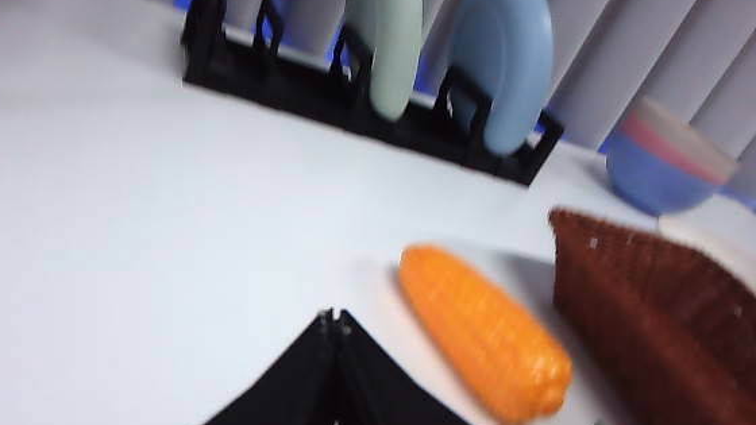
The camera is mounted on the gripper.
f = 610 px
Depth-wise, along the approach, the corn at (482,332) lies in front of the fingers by 0.178m.
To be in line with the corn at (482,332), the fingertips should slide 0.082m to the right.
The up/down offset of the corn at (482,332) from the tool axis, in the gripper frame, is 0.112m down.
